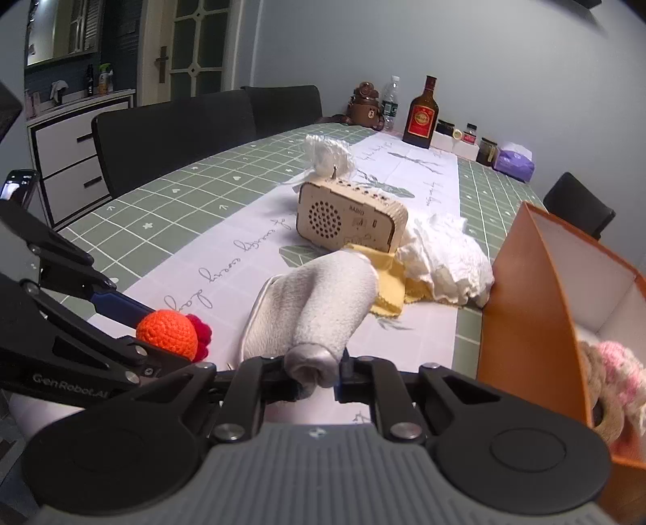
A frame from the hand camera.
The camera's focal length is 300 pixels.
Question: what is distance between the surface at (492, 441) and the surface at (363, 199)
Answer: ~0.27 metres

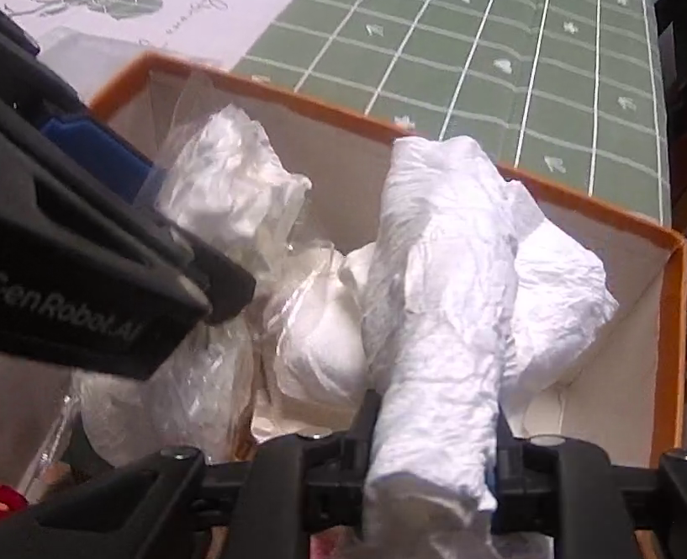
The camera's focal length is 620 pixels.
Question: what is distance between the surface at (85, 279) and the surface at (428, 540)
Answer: ~0.06 metres

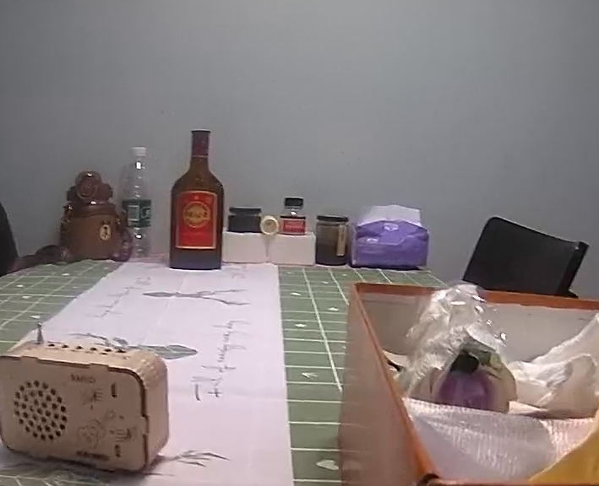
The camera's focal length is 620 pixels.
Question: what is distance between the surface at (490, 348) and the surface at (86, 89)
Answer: ~1.16 metres

